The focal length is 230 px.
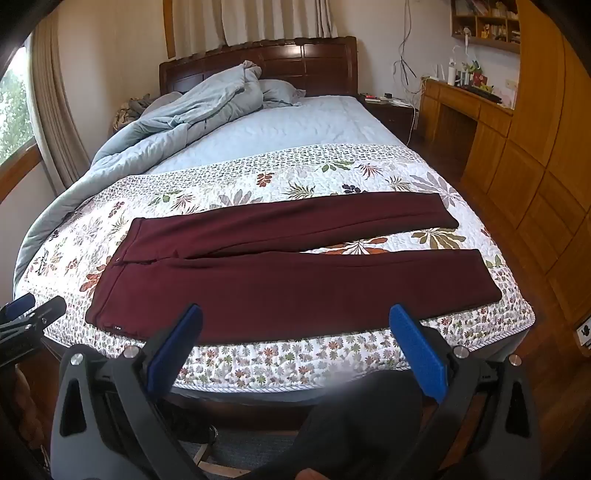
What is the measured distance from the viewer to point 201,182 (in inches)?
29.22

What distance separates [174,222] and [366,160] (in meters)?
0.613

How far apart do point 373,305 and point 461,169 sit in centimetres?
196.7

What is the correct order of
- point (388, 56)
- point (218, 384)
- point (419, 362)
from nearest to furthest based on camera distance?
point (419, 362) → point (218, 384) → point (388, 56)

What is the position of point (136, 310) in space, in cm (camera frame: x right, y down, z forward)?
(-31.9, 13.4, 35.2)

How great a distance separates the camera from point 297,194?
1.912 feet

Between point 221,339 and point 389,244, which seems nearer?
point 221,339

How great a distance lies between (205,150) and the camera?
955 millimetres

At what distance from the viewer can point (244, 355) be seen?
0.319m

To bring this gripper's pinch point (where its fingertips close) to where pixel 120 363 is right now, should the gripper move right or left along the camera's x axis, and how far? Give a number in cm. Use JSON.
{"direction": "left", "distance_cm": 6.6}

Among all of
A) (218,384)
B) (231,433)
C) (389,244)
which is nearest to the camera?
(218,384)

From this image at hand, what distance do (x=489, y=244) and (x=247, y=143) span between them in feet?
3.232

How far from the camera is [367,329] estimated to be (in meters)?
0.325

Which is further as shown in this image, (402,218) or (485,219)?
(485,219)

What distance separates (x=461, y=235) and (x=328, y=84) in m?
1.747

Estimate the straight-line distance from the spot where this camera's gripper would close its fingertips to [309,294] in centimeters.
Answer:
25.2

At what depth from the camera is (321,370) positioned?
0.300m

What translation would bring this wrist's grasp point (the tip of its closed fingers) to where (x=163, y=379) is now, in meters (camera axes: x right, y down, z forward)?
(-0.051, 0.015, -0.066)

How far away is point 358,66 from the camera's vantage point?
1.540m

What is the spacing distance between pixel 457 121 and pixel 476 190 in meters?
0.738

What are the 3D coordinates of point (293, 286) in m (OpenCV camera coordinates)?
(-0.007, 0.075, 0.389)

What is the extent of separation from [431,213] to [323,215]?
0.887ft

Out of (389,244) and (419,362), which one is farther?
(389,244)

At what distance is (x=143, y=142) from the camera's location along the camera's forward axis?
0.936m

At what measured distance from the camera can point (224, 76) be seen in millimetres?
1220

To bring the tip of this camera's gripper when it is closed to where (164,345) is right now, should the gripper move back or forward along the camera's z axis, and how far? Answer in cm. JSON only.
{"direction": "back", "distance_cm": 5.7}

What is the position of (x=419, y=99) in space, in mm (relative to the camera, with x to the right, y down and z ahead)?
(1205, -1424, 1690)
